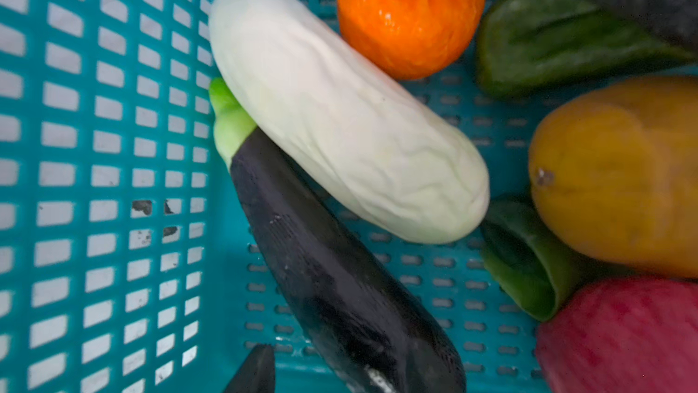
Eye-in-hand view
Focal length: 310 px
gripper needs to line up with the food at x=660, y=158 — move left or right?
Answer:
right
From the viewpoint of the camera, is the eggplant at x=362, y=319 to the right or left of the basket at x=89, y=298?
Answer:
right
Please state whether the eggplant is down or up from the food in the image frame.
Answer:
down
